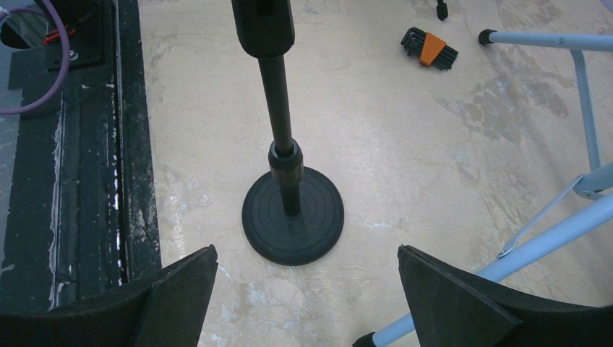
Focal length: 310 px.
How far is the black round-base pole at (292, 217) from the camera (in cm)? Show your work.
True span ≈ 10.8 cm
Endpoints: (242, 224), (343, 210)
Span in the image = sqrt((343 - 242)^2 + (224 - 210)^2) = 102 px
Distance = focal length * true span / span in the image = 310 * 10.8 / 102 = 32.8 cm
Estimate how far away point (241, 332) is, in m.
0.297
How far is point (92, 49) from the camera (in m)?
0.421
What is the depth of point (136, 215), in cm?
34.6
